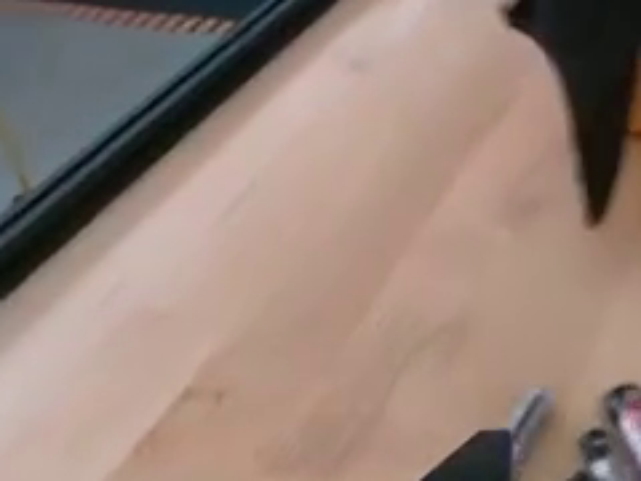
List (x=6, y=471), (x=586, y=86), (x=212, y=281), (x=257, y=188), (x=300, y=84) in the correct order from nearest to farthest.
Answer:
(x=586, y=86) → (x=6, y=471) → (x=212, y=281) → (x=257, y=188) → (x=300, y=84)

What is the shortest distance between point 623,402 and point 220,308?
17.3 centimetres

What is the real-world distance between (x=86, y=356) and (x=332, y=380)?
10.4cm

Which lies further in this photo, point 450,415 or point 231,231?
point 231,231

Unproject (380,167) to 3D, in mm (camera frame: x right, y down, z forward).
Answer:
(30, -34, 420)

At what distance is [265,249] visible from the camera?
390 millimetres

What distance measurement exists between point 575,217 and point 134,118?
9.19 inches

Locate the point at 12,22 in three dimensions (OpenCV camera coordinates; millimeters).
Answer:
(-950, -685, 3146)

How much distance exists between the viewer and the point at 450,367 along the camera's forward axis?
1.006 feet

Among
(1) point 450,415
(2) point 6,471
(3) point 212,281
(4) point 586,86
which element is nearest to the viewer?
(4) point 586,86

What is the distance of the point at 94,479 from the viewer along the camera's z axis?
312mm

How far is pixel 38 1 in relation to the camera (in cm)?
324.9

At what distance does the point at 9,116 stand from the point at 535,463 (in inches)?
99.91

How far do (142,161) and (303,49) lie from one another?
0.128m

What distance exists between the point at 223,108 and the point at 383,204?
140mm

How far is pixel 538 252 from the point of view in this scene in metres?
0.343

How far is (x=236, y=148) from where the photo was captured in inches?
18.21

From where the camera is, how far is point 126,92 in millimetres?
2555

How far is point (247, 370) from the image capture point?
33.4cm

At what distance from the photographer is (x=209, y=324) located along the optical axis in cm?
36.0

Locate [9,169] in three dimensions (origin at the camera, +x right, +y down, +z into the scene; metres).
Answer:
(-0.733, -0.163, 2.368)

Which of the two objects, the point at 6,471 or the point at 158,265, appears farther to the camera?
the point at 158,265

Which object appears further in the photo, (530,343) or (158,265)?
(158,265)
